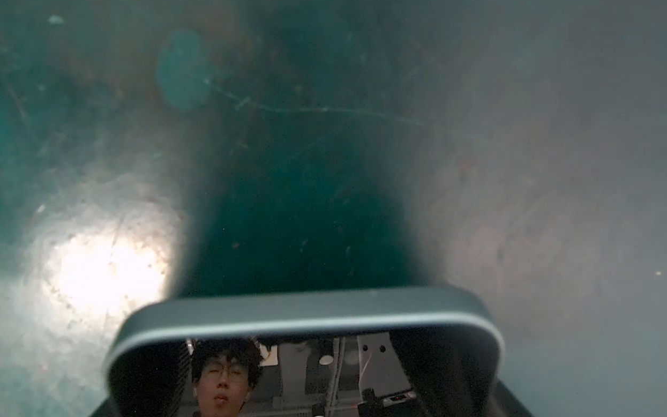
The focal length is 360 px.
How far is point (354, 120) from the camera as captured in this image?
81mm

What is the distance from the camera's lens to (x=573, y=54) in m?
0.081

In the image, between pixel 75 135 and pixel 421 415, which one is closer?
pixel 75 135

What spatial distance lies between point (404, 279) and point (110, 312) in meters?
0.076

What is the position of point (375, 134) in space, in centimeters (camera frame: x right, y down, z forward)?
(1.0, -1.6, 8.3)

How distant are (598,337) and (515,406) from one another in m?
0.058

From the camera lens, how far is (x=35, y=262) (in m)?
0.084

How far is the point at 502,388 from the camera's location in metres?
0.078

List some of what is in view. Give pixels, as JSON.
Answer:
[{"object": "grey-blue-rimmed phone", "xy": [306, 304]}]

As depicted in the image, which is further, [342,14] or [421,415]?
[421,415]

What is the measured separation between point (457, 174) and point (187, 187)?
64mm

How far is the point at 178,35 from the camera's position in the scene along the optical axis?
69 millimetres

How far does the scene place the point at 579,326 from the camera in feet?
0.369

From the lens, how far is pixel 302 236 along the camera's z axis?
91 mm

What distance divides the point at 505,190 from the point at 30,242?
0.378 ft

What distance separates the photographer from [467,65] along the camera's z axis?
0.260 ft

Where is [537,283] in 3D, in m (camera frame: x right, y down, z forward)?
(0.054, 0.018, 0.105)
